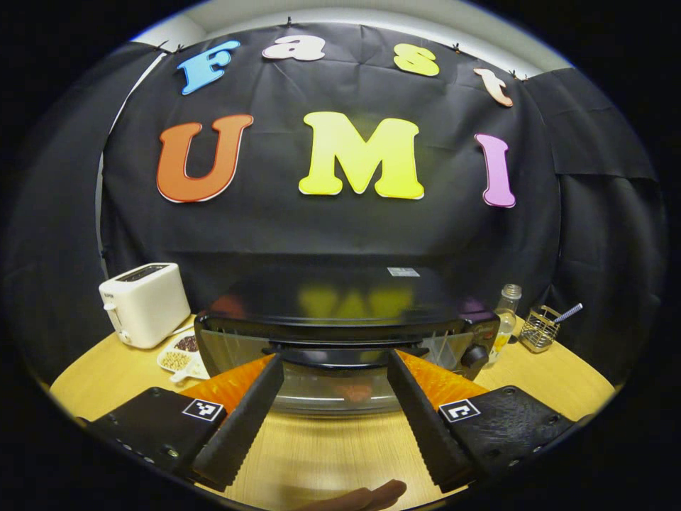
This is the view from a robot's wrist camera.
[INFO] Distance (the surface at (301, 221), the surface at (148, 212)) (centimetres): 46.5
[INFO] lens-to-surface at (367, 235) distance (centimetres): 55.8
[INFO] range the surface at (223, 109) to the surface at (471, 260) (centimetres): 88.5
